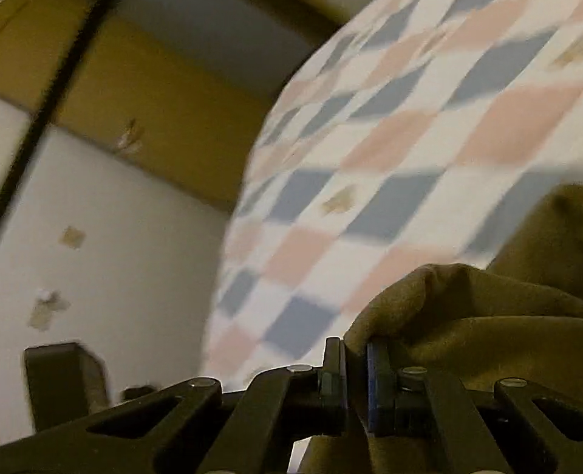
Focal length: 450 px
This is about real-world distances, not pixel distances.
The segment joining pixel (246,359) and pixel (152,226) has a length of 1314 millimetres.
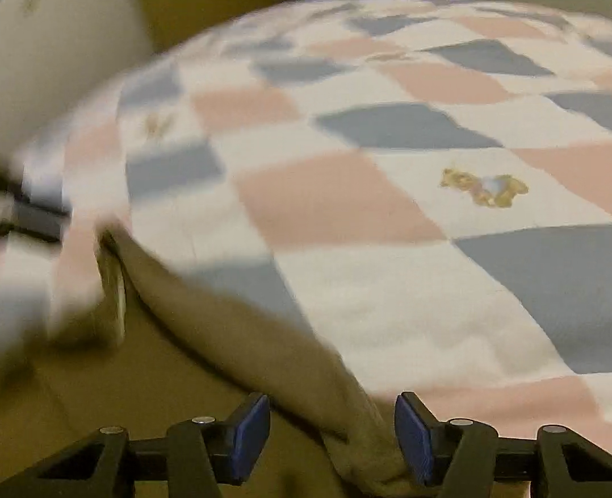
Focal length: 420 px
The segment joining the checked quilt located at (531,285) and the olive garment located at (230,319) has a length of 193 millimetres.
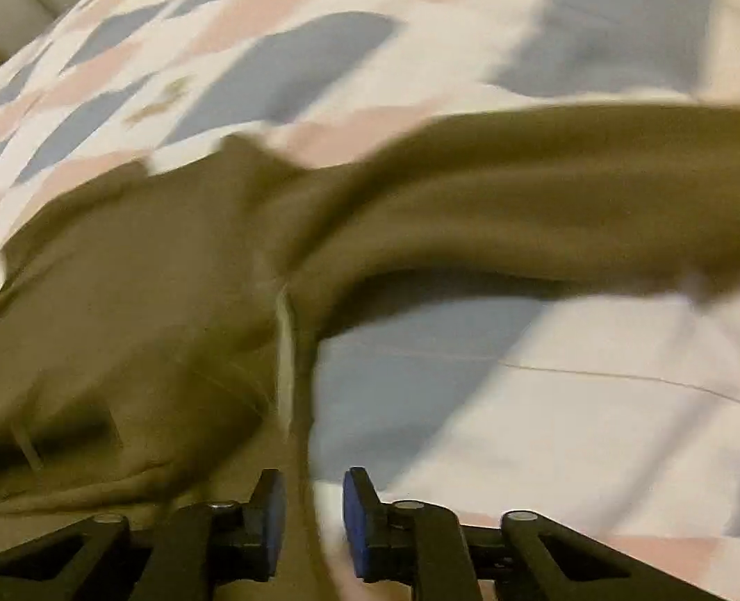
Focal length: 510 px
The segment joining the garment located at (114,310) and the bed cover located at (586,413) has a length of 289 millimetres.
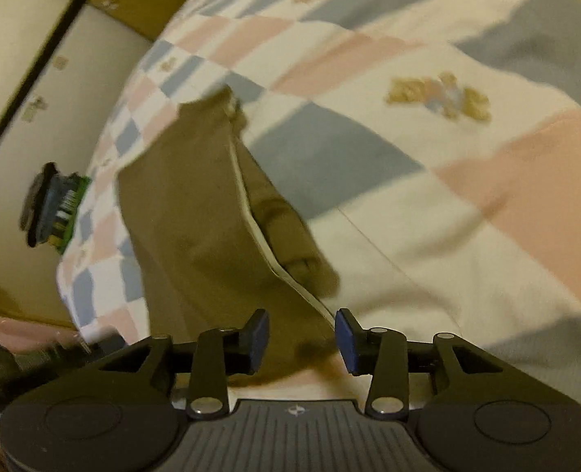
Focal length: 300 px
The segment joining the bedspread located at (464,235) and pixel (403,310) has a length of 62 millimetres.
